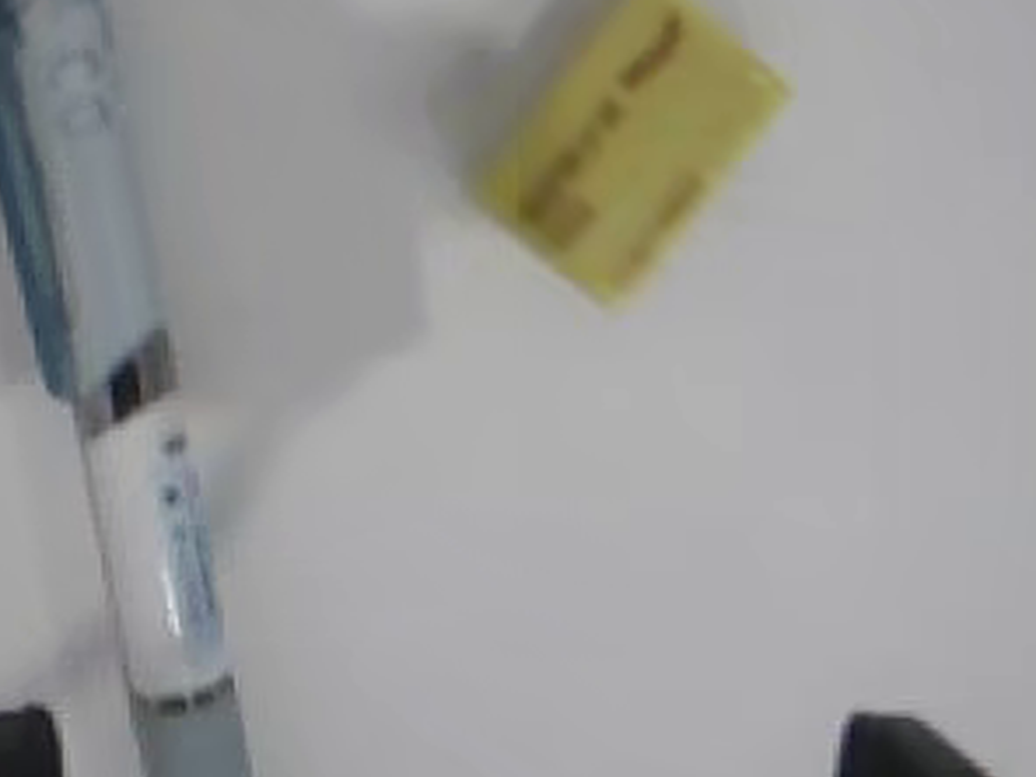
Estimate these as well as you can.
Query: Before I do anything, I need to know how wide the eraser at [659, 99] is. A rough figure will do.
Result: 2 centimeters
Query: how long is the thing, the eraser at [659, 99]
A rough figure will do.
Result: 3 centimeters
Query: Estimate depth: the eraser at [659, 99]. A rough figure will do.
Result: 18 centimeters
